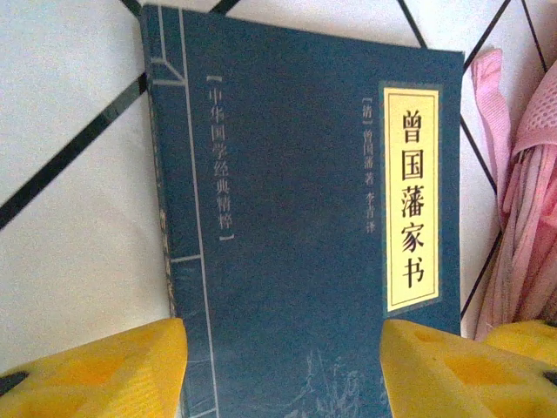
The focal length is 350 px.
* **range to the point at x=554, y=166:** 7.9 inches
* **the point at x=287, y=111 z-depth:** 4.5 inches
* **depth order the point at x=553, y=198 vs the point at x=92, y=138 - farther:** the point at x=553, y=198
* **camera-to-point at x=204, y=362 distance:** 4.1 inches
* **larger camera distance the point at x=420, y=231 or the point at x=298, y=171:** the point at x=420, y=231
